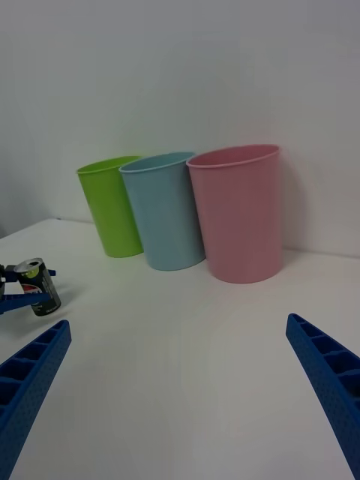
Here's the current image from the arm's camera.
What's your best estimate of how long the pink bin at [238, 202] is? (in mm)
approximately 247 mm
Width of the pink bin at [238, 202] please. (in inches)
approximately 5.3 in
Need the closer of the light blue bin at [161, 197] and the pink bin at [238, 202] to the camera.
the pink bin
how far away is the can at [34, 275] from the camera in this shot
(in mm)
approximately 530 mm
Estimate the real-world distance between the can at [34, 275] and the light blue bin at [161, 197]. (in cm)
approximately 27.0 cm
